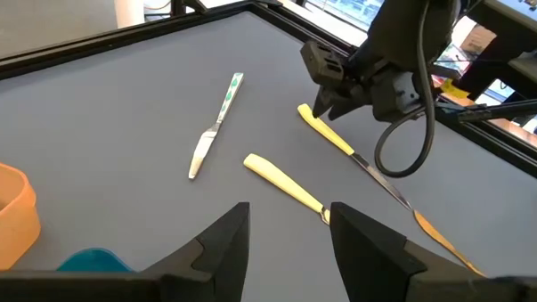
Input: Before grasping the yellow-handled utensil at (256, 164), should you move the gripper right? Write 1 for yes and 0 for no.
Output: 0
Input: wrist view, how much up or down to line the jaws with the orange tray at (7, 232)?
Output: 62 mm down
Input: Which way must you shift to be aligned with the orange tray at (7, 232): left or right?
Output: left
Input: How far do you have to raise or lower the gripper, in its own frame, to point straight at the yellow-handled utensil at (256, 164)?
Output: 66 mm down
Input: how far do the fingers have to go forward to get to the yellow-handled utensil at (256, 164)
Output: 234 mm
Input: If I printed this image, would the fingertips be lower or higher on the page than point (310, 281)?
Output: higher
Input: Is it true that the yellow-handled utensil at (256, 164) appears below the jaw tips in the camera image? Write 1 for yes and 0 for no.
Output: 0
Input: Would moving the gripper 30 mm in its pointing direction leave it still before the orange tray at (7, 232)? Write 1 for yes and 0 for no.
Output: 1
